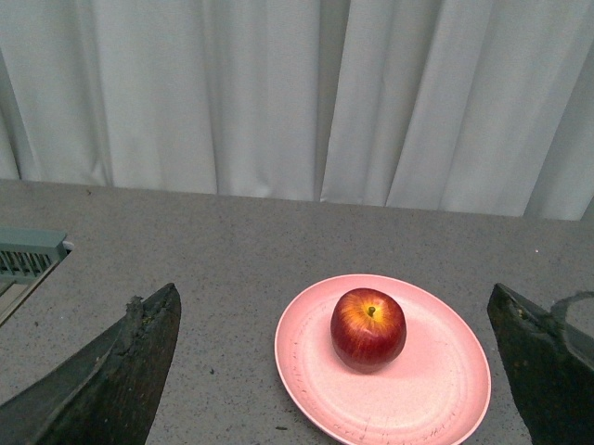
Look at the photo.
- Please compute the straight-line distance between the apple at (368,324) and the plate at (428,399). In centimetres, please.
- That's roughly 10.1 centimeters.
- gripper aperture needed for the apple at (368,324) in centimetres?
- Just about 7.5 centimeters.
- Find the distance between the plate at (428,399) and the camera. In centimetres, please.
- I'd estimate 37.1 centimeters.
